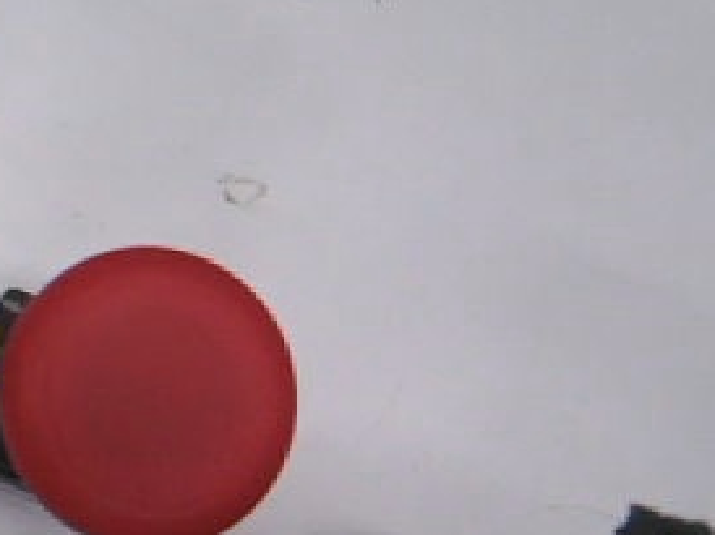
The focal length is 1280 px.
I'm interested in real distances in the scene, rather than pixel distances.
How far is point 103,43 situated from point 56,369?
0.104 metres

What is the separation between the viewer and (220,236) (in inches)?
9.58

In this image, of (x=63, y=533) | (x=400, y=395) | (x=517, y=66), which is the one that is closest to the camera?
(x=63, y=533)

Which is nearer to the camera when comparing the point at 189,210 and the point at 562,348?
the point at 189,210

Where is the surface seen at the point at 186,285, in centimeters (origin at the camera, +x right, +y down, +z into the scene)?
(-2.2, 0.2, 16.3)

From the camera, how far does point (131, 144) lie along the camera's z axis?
0.240 meters

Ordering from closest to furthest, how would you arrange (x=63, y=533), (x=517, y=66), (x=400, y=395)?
(x=63, y=533)
(x=400, y=395)
(x=517, y=66)

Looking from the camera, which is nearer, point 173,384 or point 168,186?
point 173,384

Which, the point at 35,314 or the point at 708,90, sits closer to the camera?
the point at 35,314

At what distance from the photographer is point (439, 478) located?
0.252 meters

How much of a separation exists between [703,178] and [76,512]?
177mm

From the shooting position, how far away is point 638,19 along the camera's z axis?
28.6cm

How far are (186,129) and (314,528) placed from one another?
80 millimetres

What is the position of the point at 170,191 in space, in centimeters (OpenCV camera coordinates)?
(-3.5, -1.4, 24.1)

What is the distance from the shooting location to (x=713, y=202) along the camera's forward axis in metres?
0.286

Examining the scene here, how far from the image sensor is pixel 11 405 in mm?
153

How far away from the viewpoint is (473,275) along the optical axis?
26.2 centimetres

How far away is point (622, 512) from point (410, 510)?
4.6 cm

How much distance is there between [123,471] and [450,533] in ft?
0.360

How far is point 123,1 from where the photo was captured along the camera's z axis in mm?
244

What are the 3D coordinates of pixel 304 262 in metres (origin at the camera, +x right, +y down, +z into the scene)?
(-0.010, -0.001, 0.249)

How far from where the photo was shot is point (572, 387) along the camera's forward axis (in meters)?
0.266

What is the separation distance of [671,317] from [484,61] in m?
0.066
